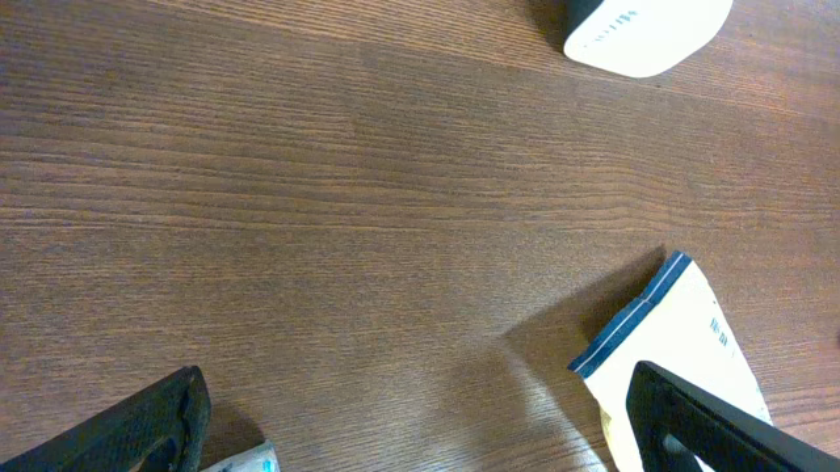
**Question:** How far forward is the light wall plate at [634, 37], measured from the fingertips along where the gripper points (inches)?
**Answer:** 8.8

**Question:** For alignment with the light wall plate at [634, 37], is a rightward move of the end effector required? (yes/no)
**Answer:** Yes

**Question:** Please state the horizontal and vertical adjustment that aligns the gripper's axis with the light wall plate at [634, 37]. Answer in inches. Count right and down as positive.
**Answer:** 5.3, -2.7

